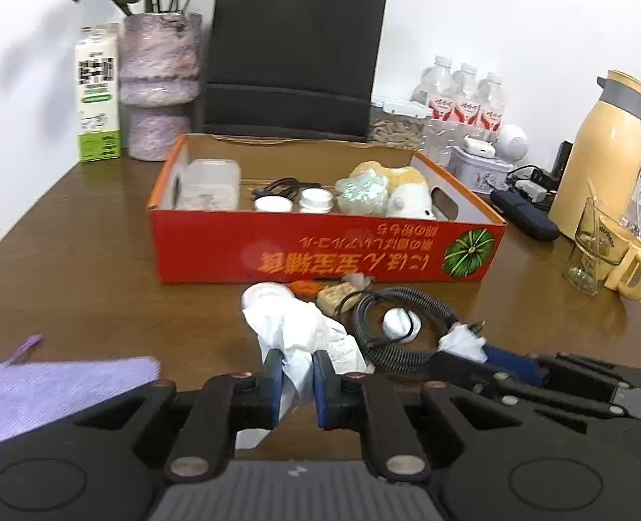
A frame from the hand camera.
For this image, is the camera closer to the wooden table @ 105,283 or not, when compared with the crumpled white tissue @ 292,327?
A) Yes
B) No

B

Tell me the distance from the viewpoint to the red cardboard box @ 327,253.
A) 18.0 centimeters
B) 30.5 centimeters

B

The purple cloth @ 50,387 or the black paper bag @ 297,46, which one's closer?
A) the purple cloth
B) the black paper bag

A

